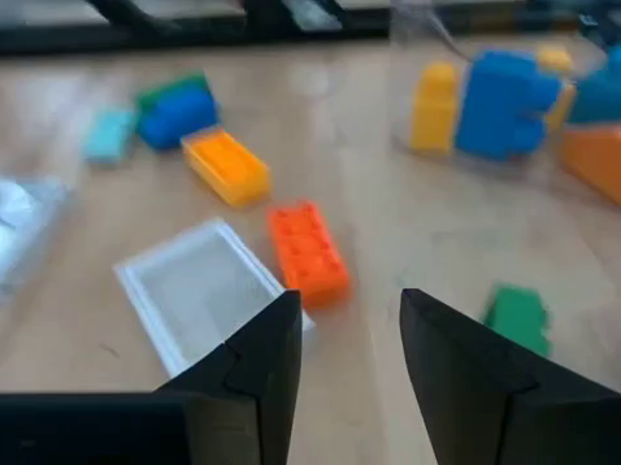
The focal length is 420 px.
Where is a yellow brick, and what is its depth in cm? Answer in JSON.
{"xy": [230, 168], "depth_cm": 28.5}
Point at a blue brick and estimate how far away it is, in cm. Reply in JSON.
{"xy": [509, 96], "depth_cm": 27.7}
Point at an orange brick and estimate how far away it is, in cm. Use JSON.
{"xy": [313, 269], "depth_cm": 22.0}
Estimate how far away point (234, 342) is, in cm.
7.3
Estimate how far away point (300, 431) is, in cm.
18.2
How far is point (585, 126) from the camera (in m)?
0.32
